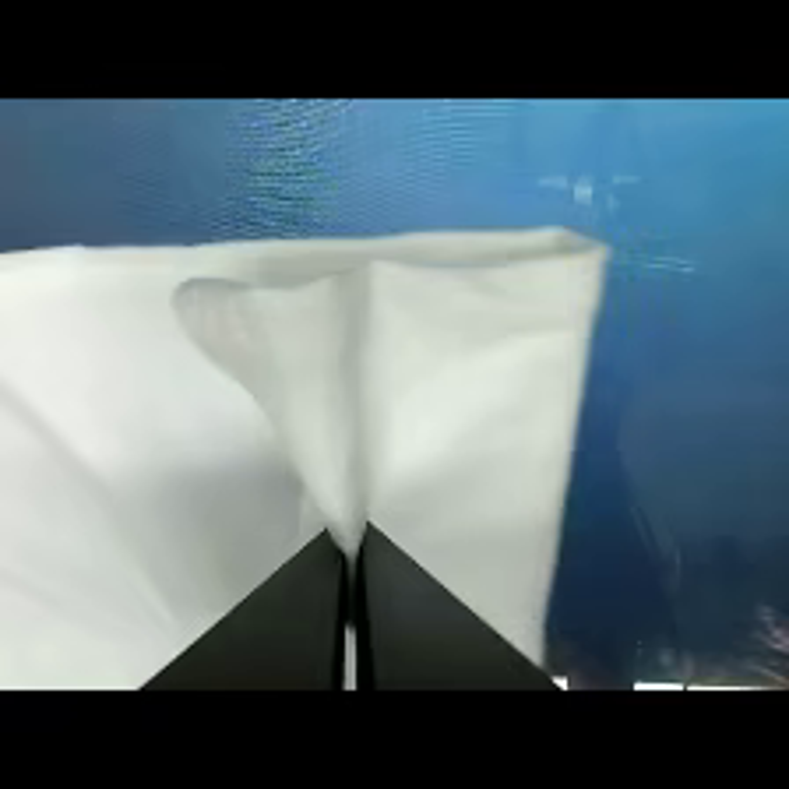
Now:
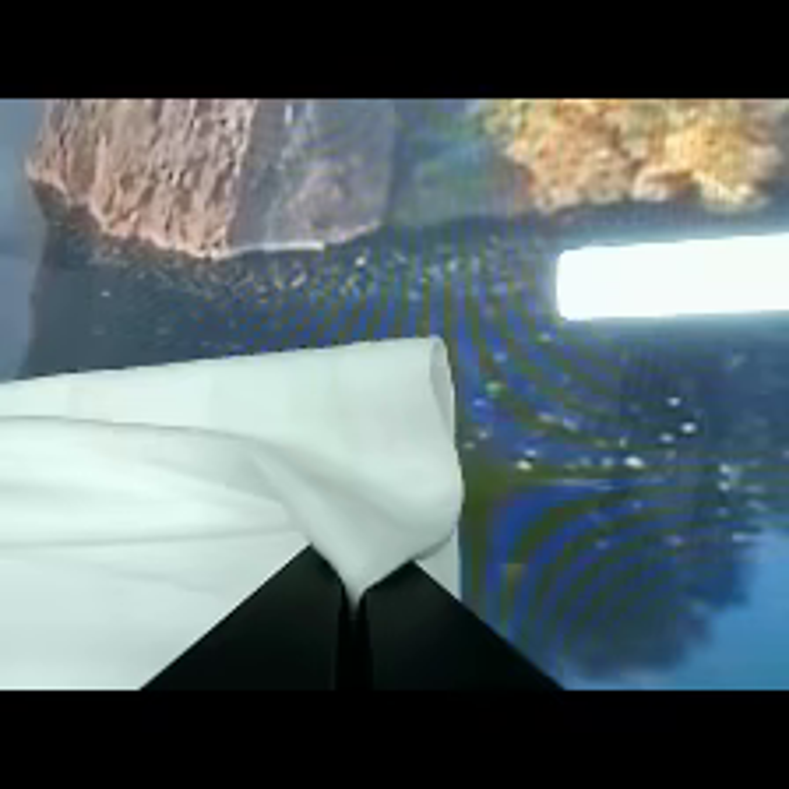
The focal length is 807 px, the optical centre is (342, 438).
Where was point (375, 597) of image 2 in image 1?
on the gripper
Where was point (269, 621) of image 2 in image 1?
on the gripper
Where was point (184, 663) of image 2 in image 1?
on the gripper
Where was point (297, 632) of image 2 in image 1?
on the gripper
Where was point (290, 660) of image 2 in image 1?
on the gripper
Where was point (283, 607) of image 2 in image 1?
on the gripper
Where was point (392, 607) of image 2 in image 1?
on the gripper
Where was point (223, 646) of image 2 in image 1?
on the gripper
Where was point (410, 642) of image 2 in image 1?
on the gripper
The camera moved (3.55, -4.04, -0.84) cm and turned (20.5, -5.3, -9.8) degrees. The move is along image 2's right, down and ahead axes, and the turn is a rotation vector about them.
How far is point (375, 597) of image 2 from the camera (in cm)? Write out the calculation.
Same point in image 1: it moves with the camera, so can't triangulate
Depth ≈ 12.8 cm
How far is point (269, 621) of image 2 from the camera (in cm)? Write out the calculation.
Same point in image 1: it moves with the camera, so can't triangulate
Depth ≈ 11.6 cm
